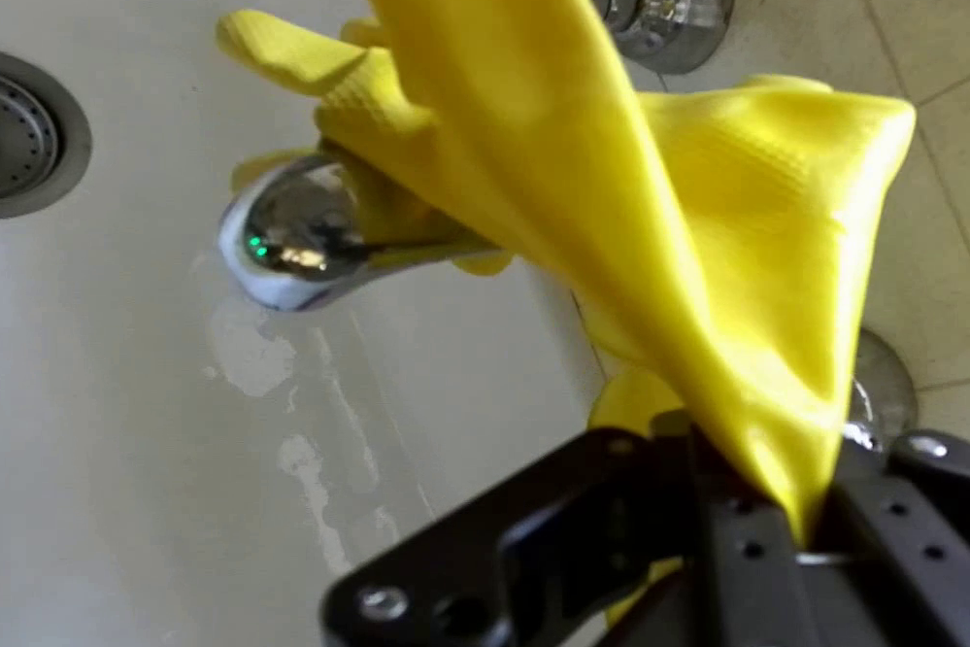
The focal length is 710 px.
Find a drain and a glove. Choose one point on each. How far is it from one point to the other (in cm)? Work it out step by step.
Drain: at (26, 126), depth: about 44.6 cm
Glove: at (566, 194), depth: about 10.9 cm
Gap across the image: about 36.4 cm
Depth gap = 44.6 - 10.9 = 33.7 cm
Straight-line distance = sqrt(gap across the image^2 + depth gap^2) = sqrt(36.4^2 + 33.7^2) = 49.6 cm
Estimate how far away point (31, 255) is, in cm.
42.6
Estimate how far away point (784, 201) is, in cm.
12.1
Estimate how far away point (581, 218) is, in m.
0.109
